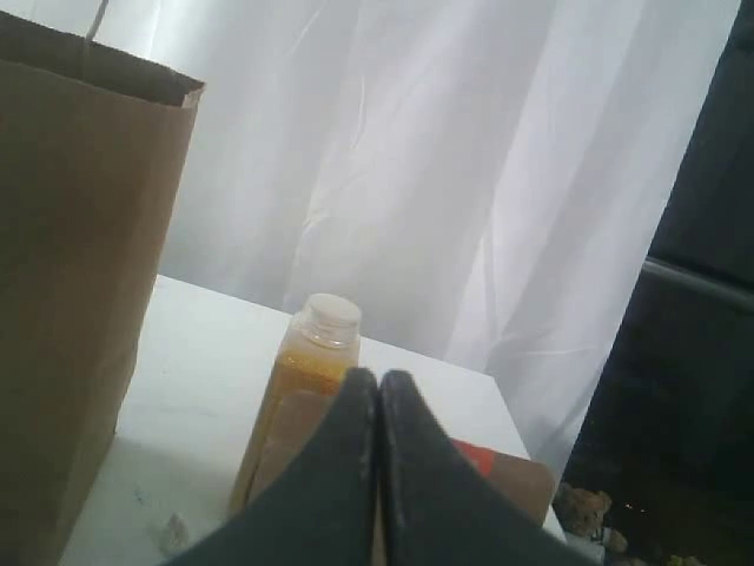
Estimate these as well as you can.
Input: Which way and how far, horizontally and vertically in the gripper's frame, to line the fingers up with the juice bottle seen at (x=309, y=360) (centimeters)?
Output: 3.9 to the left / 11.6 down
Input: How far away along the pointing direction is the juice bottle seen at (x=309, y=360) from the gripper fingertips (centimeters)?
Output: 22.0
